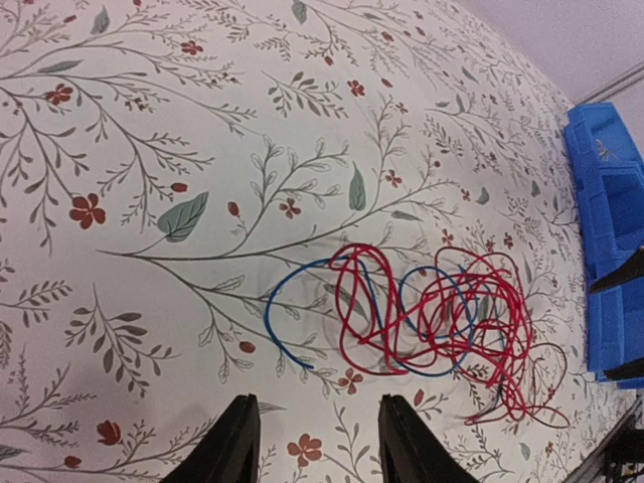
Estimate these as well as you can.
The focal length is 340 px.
Q: At what distance from the camera does the spot at (312, 333) appear?
A: It's 17.8 centimetres away.
Q: Please report how much more distance separates the camera from the spot at (533, 40) than from the spot at (381, 133).
A: My estimate is 28.4 centimetres.
Q: quick q: the spot at (49, 45) under 8 centimetres from the cam?
A: No
Q: Calculate the distance from the spot at (462, 312) to the spot at (515, 16).
A: Estimated: 60.1 centimetres.
Q: How far is the spot at (312, 333) located from the spot at (533, 40)?
A: ~73.0 centimetres
Q: how far away is the spot at (381, 133) from the spot at (583, 366)
A: Somewhere around 38.2 centimetres.
